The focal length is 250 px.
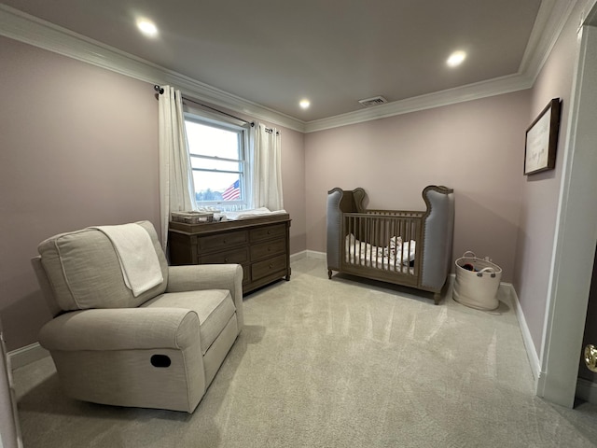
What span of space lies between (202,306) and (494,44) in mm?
2913

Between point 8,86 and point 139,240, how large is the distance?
1.30m

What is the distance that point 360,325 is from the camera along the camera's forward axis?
2.16m

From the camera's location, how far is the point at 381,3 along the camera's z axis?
4.98ft

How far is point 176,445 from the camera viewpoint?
1141mm

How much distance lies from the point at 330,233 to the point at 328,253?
10.3 inches

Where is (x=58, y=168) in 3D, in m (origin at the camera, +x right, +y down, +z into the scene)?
(-1.78, -0.41, 1.83)

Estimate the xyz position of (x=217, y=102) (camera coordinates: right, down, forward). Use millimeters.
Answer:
(-938, -1415, 2867)

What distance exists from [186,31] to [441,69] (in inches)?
88.4

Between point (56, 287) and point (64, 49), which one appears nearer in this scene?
point (56, 287)

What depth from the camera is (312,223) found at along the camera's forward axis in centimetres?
430

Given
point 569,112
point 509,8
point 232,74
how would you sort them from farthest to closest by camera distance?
1. point 232,74
2. point 509,8
3. point 569,112

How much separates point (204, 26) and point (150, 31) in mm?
410

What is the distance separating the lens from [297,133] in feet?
13.3

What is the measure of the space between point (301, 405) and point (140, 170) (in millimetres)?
2290

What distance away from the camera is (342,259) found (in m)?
3.14

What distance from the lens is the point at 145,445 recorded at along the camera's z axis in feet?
3.75

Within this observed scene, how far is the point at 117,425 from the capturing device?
1.25 m

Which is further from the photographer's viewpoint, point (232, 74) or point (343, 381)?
point (232, 74)

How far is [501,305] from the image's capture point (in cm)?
251

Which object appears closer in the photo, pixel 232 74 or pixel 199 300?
pixel 199 300

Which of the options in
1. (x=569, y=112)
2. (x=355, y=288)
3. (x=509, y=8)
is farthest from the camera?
(x=355, y=288)

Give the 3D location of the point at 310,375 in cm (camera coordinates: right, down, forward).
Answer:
(7, 97, 157)
